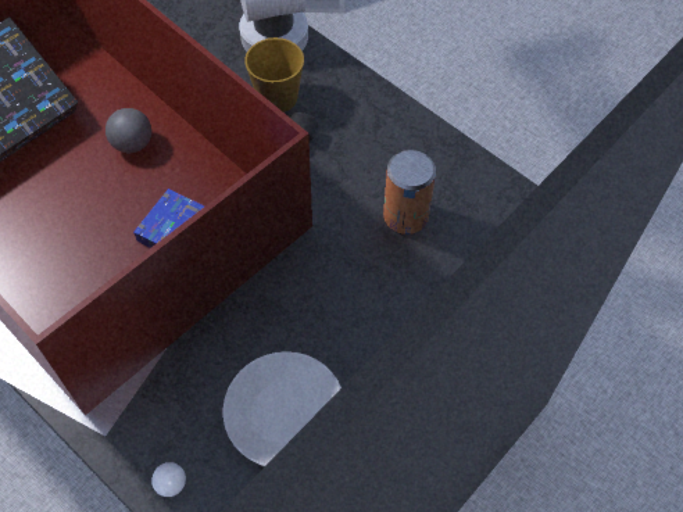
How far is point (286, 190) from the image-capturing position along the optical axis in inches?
45.88

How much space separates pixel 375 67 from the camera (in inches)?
90.48

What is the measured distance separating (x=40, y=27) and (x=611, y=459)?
1.332 meters

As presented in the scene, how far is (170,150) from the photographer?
136.1 cm

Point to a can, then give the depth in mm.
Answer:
(408, 192), 1194 mm

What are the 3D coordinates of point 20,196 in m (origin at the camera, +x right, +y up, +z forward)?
(-0.467, 0.087, 1.319)

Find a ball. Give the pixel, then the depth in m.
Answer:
[128, 131], 1.306 m

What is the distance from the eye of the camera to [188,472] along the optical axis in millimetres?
1123

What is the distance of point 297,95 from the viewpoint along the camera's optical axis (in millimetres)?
1399

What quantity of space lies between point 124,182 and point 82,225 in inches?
3.52

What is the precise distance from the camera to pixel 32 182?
133.1 cm

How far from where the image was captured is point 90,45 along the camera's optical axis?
4.806ft

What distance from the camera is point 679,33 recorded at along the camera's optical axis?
236.3 centimetres

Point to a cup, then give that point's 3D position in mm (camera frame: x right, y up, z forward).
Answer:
(275, 65), at (-103, 297, 1401)

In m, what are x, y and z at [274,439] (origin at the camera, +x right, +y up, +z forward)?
(-0.084, -0.229, 1.140)
